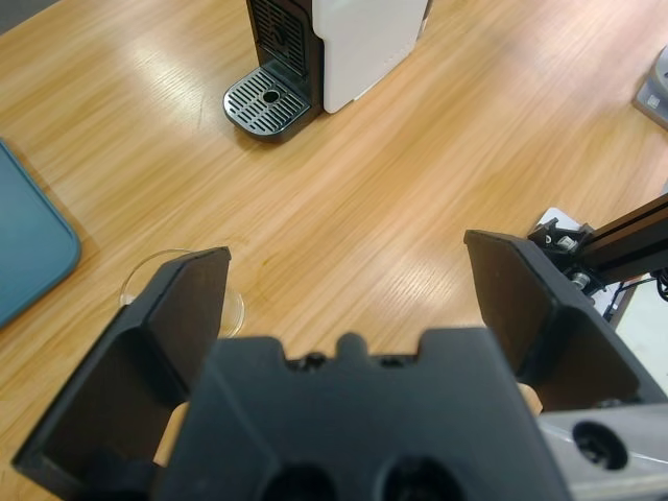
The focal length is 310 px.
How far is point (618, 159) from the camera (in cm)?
40.0
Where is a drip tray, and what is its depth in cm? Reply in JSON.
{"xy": [258, 103], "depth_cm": 34.7}
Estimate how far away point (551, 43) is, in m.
0.46
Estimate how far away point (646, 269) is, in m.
0.25
